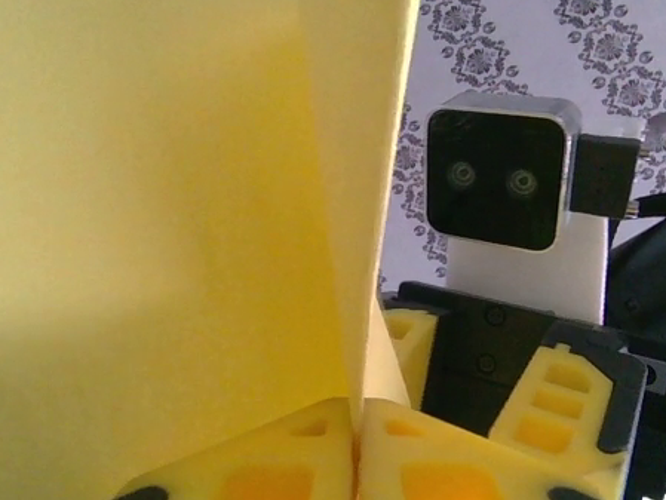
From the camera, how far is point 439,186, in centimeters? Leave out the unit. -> 18.1
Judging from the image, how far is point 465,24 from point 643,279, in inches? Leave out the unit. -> 21.1
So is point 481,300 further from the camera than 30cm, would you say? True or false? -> False.
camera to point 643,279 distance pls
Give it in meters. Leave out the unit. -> 0.227
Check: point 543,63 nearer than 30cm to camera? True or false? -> False.
